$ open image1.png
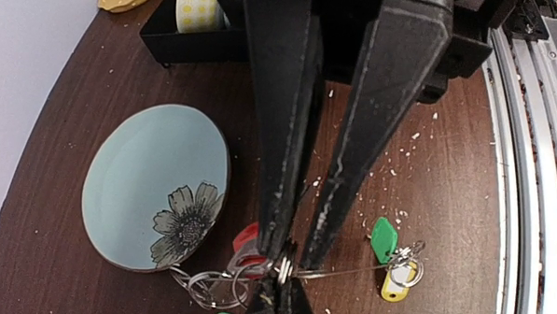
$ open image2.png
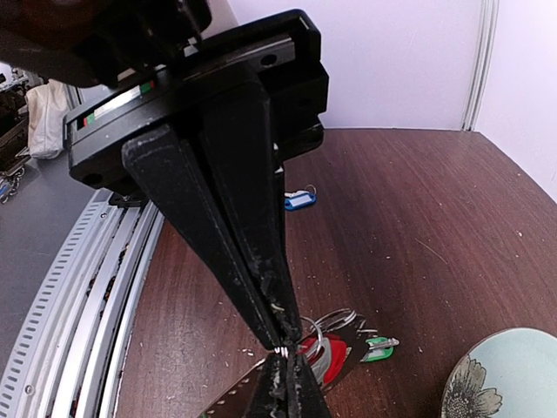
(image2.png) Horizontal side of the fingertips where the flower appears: right
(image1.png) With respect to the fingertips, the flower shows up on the left side of the frame.
